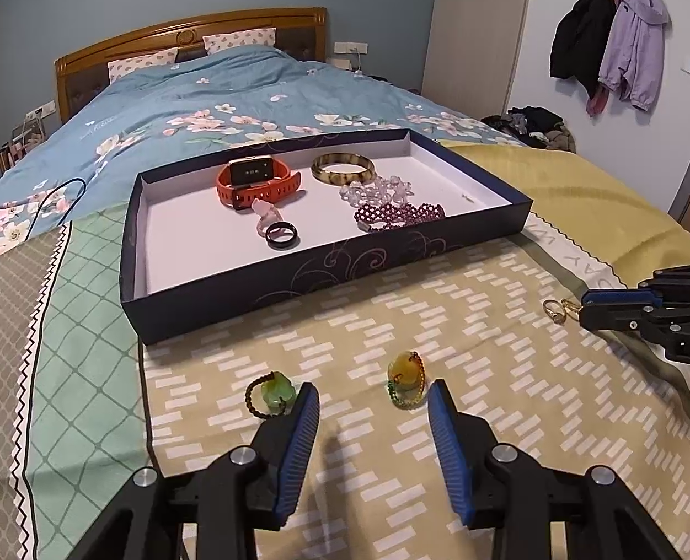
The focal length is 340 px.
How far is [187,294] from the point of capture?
0.511ft

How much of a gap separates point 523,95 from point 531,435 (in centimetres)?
212.9

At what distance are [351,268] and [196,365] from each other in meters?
0.103

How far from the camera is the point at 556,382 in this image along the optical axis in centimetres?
15.2

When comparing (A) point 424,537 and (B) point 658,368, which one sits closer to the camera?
(A) point 424,537

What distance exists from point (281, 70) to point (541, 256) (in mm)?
1726

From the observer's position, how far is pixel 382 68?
88.60 inches

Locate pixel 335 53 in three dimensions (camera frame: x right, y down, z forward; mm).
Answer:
(-105, -1625, 2044)

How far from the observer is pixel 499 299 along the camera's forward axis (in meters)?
0.201

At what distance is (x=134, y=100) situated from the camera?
116.0cm

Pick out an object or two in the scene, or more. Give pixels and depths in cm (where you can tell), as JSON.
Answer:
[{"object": "blue floral duvet", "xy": [215, 109], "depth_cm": 78.2}, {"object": "green ring", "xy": [271, 394]}, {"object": "dark blue tray", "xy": [314, 285], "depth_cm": 19.4}, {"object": "black ring", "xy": [282, 234]}, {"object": "amber ring", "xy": [406, 379]}, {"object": "orange watch", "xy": [259, 181]}]

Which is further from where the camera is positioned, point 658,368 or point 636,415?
point 658,368

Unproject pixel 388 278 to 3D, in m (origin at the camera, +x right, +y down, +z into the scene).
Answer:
(0.027, -0.001, 0.211)

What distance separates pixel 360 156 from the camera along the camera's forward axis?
338 mm

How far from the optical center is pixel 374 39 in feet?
6.750

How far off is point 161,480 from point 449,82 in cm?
268.9

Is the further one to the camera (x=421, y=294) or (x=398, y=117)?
(x=398, y=117)

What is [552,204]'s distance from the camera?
322mm
